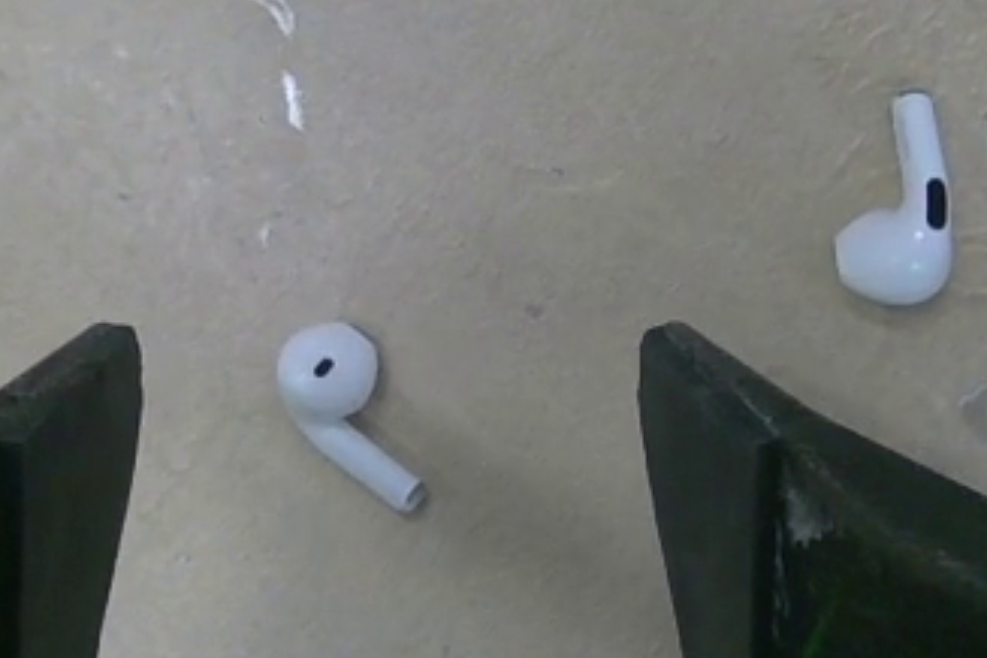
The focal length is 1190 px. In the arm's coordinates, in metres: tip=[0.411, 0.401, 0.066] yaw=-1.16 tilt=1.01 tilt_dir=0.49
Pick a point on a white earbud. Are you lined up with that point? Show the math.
White earbud: at (327, 366)
Spot straight below the gripper: (428, 353)
Error right in the image ~ -0.015 m
Error up in the image ~ -0.002 m
Image right, in the arm's axes = (cos(yaw), sin(yaw)) = (cos(-1.16), sin(-1.16)) = (0.399, -0.917)
Image up, in the arm's axes = (-sin(yaw), cos(yaw)) = (0.917, 0.399)
Move = error right * image right + error up * image up = -0.015 * (0.399, -0.917) + (-0.002) * (0.917, 0.399) = (-0.008, 0.013) m
Goal = tip + move = (0.411, 0.401) + (-0.008, 0.013) = (0.403, 0.414) m
Distance to move = sqrt((-0.008)**2 + 0.013**2) = 0.015 m
Lined up (within 0.02 m)? 0.015 < 0.02, so yes
